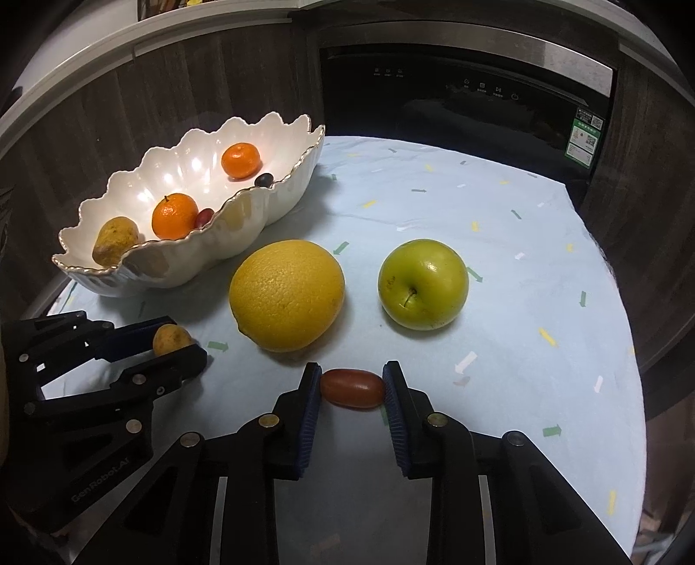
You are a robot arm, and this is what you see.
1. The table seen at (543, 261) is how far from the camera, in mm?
172 millimetres
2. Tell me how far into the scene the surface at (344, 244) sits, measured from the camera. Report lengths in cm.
19.5 centimetres
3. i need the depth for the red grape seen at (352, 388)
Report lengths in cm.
11.1 centimetres
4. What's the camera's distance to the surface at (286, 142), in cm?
25.1 centimetres
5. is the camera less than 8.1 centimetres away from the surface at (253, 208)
no
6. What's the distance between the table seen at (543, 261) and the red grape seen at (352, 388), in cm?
17.8 centimetres
